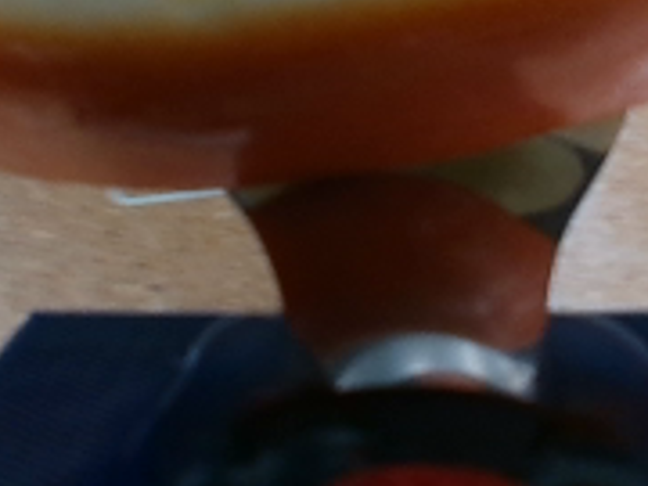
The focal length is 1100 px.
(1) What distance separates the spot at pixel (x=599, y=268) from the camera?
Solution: It's 26.3 centimetres away.
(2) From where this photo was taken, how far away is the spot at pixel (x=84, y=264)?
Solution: The camera is 25.6 centimetres from the spot at pixel (x=84, y=264).
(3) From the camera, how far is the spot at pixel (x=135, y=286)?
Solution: It's roughly 25.6 centimetres from the lens.
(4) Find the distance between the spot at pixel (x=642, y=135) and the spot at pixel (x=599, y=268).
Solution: My estimate is 3.4 centimetres.
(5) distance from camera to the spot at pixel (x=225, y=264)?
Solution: It's about 25.8 centimetres away.
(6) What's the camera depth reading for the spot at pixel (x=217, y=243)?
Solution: I'd estimate 25.8 centimetres.
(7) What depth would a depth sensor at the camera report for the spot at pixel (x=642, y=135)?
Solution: 26.6 centimetres.
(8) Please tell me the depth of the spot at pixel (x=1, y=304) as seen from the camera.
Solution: About 25.4 centimetres from the camera.
